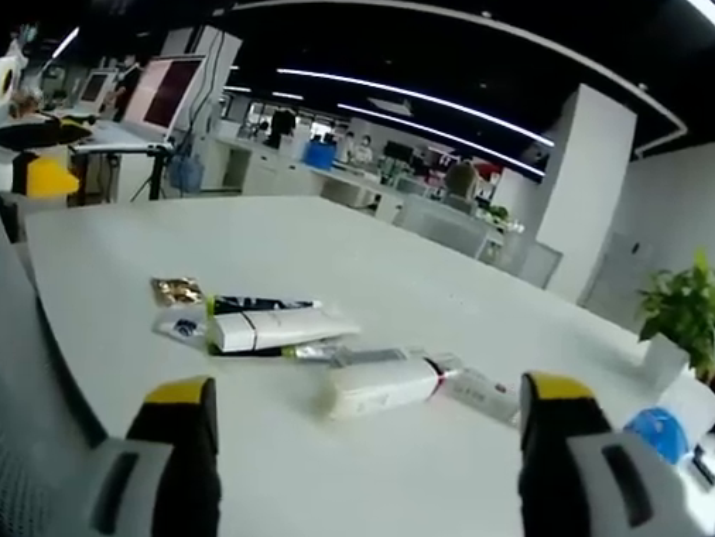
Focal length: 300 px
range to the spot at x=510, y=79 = 258.8cm.
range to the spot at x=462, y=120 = 451.3cm.
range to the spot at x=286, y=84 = 480.7cm.
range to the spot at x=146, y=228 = 44.8cm.
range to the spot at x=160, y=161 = 68.7cm.
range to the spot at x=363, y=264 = 64.9cm.
